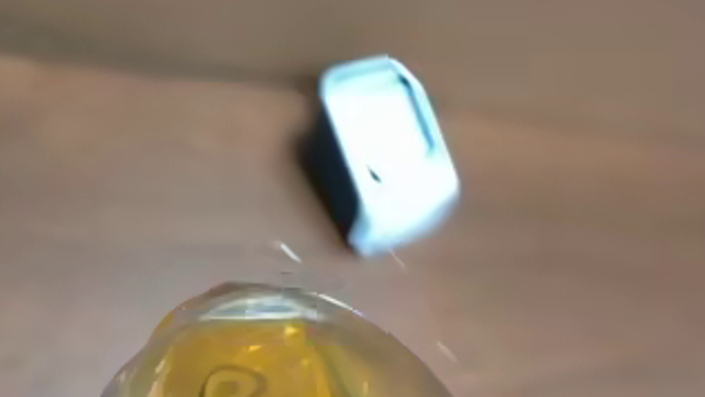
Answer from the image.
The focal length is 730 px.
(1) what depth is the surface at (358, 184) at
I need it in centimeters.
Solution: About 54.1 centimeters
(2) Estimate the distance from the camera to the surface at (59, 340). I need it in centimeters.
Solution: About 45.8 centimeters
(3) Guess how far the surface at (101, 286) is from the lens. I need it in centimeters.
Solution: About 48.9 centimeters
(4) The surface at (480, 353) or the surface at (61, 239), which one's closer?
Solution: The surface at (61, 239)
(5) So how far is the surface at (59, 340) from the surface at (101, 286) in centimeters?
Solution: About 4.8 centimeters
